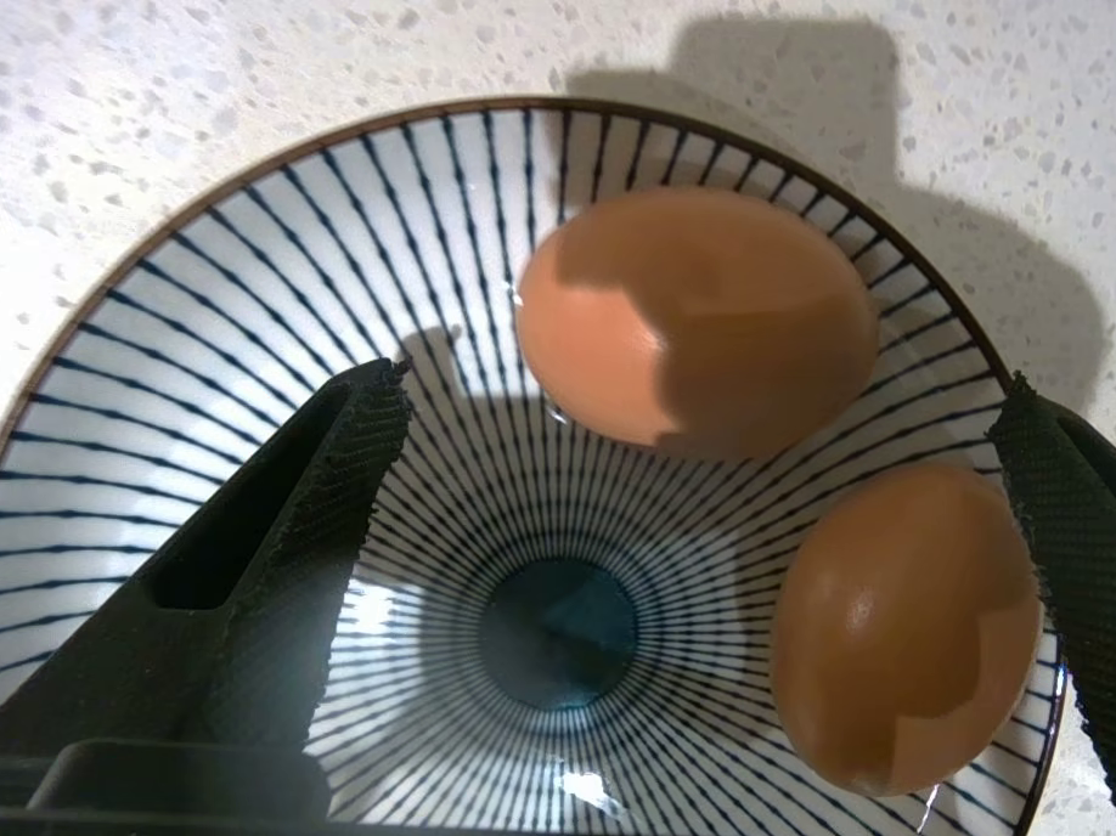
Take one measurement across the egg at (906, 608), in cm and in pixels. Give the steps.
Actual size ≈ 5.4 cm
Edges: (906, 467), (906, 791)
Apparent size = 791 - 467 = 324 px
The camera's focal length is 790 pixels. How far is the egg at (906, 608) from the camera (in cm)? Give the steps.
Distance = focal length · actual size / apparent size = 790 · 5.4 / 324 = 13.2 cm
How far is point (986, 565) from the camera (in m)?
0.128
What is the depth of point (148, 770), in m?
0.059
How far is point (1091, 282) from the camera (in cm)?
17.2
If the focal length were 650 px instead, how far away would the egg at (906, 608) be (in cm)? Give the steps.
Distance = focal length · actual size / apparent size = 650 · 5.4 / 324 = 10.8 cm
